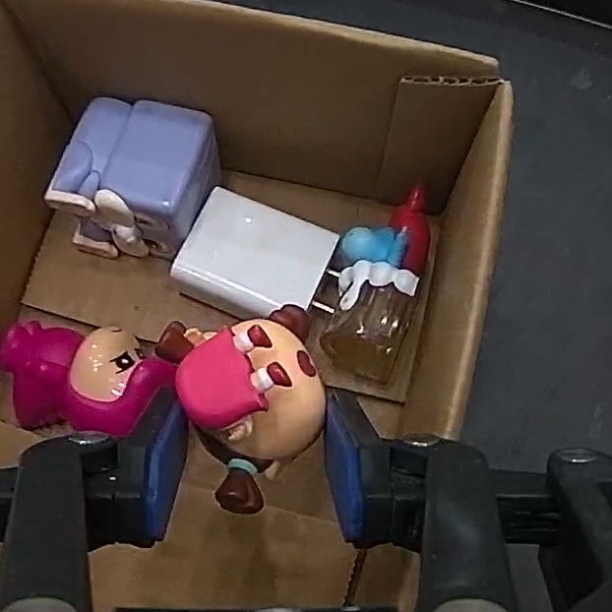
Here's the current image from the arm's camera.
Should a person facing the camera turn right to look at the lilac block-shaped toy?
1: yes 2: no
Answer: 1
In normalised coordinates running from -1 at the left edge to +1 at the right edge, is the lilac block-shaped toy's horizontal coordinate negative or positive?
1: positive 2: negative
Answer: 2
